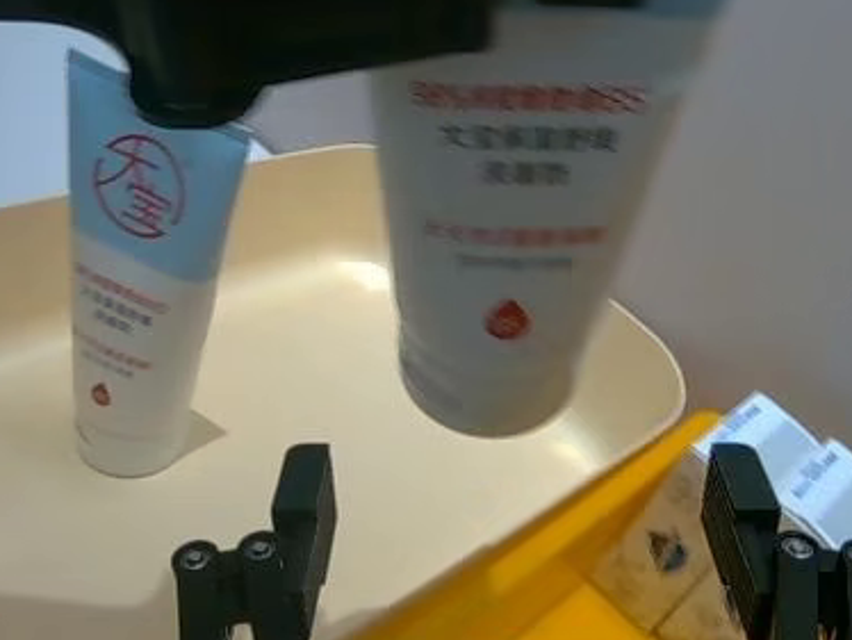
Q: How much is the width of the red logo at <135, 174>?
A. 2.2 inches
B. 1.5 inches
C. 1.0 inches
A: B
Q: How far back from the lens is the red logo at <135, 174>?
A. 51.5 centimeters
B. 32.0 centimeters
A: B
